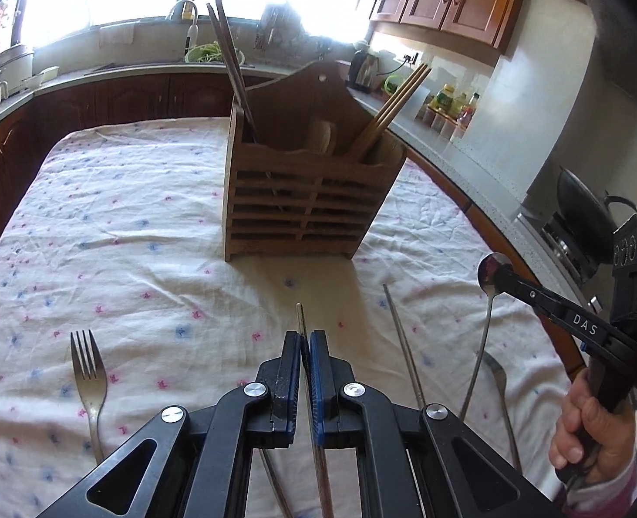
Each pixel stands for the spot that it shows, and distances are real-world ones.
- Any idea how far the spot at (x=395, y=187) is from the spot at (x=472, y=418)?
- 40.0 centimeters.
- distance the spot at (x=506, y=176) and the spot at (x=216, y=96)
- 116.6 centimeters.
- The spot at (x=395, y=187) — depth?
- 47.8 centimeters.
